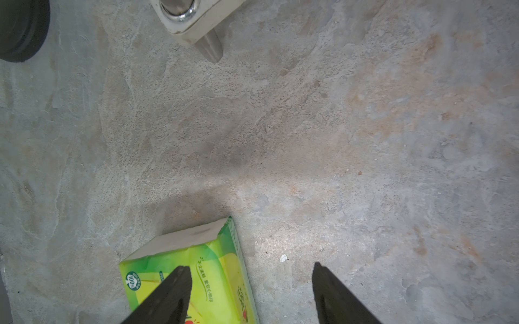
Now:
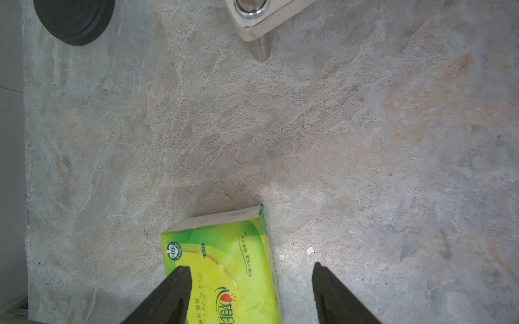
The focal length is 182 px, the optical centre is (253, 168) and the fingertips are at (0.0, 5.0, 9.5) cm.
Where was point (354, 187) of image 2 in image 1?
[323, 190]
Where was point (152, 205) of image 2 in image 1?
[121, 226]
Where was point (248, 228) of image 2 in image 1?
[204, 252]
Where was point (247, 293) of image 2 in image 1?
[210, 318]
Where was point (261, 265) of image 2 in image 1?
[222, 288]
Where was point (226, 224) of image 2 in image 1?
[183, 249]
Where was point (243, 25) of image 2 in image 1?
[173, 30]
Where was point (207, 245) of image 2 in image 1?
[165, 272]
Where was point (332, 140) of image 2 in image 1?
[296, 142]
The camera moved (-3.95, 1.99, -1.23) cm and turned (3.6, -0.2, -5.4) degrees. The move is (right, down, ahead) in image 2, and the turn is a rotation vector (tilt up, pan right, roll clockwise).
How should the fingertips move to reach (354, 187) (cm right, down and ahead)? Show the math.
Match in image 1: (323, 190)
Lens distortion: small
Corrected for the turn = (323, 190) rotated by (-3.6, 0.2, 5.4) degrees = (322, 208)
Parallax in x = 322 - 354 = -32 px
Pixels from centre = 322 - 253 = 69 px
Depth = (focal length * move right - pixels from centre * move ahead) / parallax = (182 * (-3.95) - 69 * (-1.23)) / (-32) = (-718.9 - (-84.87)) / (-32) = -634.03 / (-32) = 19.8 cm
Right of the camera = (x - centre x) * depth / focal length = (354 - 253) * 19.8 / 182 = 11.0 cm
Down from the camera = (y - centre y) * depth / focal length = (187 - 168) * 19.8 / 182 = 2.1 cm
Offset = (right, down, depth) - fingertips = (11.0, 2.1, 19.8) - (0.0, 5.0, 9.5) = (11.0, -2.9, 10.3) cm
If I closed now, would that point be between the fingertips? no
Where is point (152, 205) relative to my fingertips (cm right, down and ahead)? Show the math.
Match in image 1: (121, 226)
Lens distortion: small
Corrected for the turn = (121, 226) rotated by (-3.6, 0.2, 5.4) degrees = (114, 226)
Parallax in x = 114 - 152 = -38 px
Pixels from centre = 114 - 253 = -139 px
Depth = (focal length * move right - pixels from centre * move ahead) / parallax = (182 * (-3.95) - (-139) * (-1.23)) / (-38) = (-718.9 - 170.97) / (-38) = -889.87 / (-38) = 23.4 cm
Right of the camera ~ -12.9 cm
Down from the camera ~ 4.5 cm
Offset = (right, down, depth) - fingertips = (-12.9, 4.5, 23.4) - (0.0, 5.0, 9.5) = (-12.9, -0.5, 13.9) cm
If I closed now, would that point be between the fingertips? no
